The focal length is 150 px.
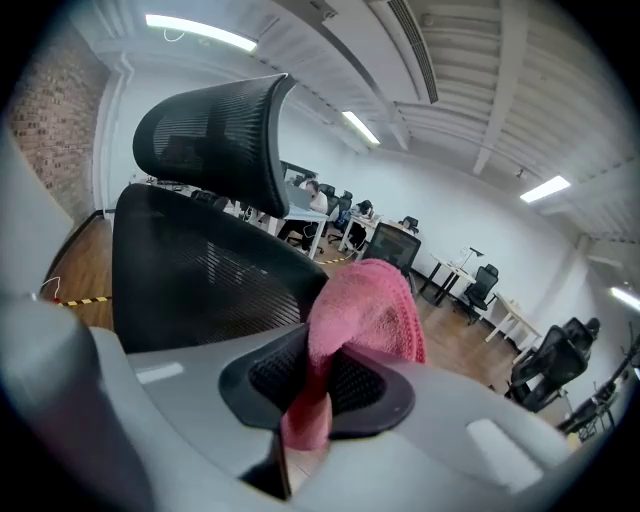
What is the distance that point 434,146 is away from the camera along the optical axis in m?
2.362

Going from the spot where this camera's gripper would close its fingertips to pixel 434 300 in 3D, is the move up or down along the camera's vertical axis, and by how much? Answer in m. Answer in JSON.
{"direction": "down", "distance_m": 0.835}

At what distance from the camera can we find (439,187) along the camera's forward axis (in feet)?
8.211

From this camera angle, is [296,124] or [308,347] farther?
[296,124]

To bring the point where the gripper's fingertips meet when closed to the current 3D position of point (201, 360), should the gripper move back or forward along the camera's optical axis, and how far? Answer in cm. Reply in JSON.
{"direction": "back", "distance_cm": 6.2}

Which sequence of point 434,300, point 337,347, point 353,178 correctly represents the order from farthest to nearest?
1. point 353,178
2. point 434,300
3. point 337,347

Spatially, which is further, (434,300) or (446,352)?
(434,300)

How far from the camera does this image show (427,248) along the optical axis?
2.827 metres

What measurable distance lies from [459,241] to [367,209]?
1.980 metres

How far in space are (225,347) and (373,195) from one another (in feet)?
13.171

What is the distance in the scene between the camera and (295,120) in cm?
249.6

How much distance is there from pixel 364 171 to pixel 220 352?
4350 mm

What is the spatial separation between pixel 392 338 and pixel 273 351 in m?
0.087

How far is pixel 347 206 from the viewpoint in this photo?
3.067m

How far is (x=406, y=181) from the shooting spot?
9.769 ft

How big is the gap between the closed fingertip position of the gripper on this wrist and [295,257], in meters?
0.079

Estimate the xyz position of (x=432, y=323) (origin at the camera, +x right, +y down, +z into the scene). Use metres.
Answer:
(1.587, 1.008, 1.727)

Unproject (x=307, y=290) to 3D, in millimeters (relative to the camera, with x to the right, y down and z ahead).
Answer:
(-14, 42, 163)

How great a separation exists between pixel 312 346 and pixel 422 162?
3977 millimetres

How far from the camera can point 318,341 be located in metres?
0.088

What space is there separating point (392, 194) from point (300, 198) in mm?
2686

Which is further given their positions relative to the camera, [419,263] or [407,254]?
[419,263]

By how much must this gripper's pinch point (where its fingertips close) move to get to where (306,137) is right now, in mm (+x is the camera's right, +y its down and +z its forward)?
(-306, -2635, 2783)

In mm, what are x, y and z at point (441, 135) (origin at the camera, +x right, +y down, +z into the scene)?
(2245, -2173, 1906)

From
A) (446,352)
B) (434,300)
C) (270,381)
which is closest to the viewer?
(270,381)

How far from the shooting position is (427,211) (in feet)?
9.022

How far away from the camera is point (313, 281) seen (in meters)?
0.163
